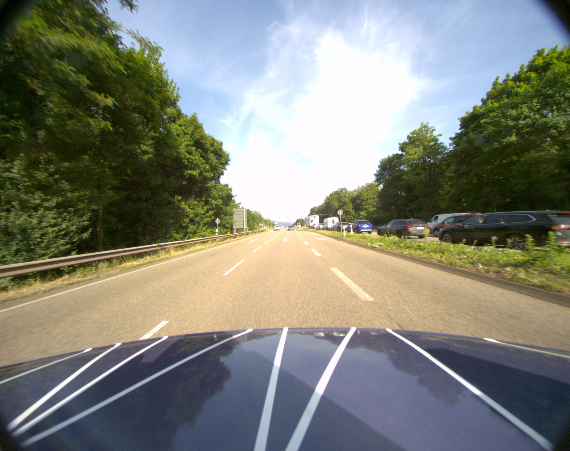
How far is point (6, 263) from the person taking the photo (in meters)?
6.57

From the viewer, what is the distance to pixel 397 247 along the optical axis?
10.6 m

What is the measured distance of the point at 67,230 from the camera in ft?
25.5

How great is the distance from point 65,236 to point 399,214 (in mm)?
47348

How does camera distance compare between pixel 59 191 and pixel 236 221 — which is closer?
pixel 59 191

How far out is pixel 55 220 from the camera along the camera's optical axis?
7.33 meters

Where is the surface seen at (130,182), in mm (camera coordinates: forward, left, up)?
(14093, 10984, 3189)

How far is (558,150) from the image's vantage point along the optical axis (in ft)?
49.0

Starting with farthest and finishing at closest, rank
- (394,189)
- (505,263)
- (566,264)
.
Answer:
(394,189) → (505,263) → (566,264)

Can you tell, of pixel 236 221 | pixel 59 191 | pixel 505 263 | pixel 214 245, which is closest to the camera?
pixel 505 263

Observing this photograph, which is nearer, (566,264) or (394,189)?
(566,264)

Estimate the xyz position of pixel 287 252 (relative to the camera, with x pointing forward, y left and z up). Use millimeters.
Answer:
(12128, -116, -1518)

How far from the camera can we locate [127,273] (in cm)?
768

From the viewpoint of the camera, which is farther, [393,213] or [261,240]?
[393,213]

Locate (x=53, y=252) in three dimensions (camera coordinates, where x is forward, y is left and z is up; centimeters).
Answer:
(743, 862, -91)

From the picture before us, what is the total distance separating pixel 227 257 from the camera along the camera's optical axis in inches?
438

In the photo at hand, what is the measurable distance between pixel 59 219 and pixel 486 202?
3412 cm

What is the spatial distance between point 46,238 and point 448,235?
54.8 feet

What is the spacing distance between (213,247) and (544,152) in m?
26.6

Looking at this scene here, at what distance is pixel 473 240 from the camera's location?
855 cm

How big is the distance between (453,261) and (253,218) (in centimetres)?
4462

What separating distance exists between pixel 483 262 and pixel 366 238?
9448 mm

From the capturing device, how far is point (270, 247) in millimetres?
15347
